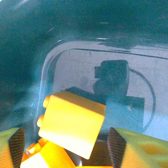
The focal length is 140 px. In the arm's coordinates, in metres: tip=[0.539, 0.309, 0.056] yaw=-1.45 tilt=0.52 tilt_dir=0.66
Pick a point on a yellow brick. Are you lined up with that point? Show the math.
Yellow brick: pixel (71, 124)
Where the gripper would land: (67, 133)
Error right in the picture ≈ 0.003 m
Error up in the picture ≈ 0.007 m
Picture right, in the arm's axes = (cos(yaw), sin(yaw)) = (cos(-1.45), sin(-1.45)) = (0.121, -0.993)
Picture up, in the arm's axes = (-sin(yaw), cos(yaw)) = (0.993, 0.121)
Move = error right × picture right + error up × picture up = 0.003 × (0.121, -0.993) + 0.007 × (0.993, 0.121) = (0.007, -0.002) m
Target = tip + move = (0.539, 0.309) + (0.007, -0.002) = (0.546, 0.307) m
Length of the move = √(0.007² + (-0.002)²) = 0.007 m
Lined up (within 0.02 m)? 0.007 < 0.02, so yes
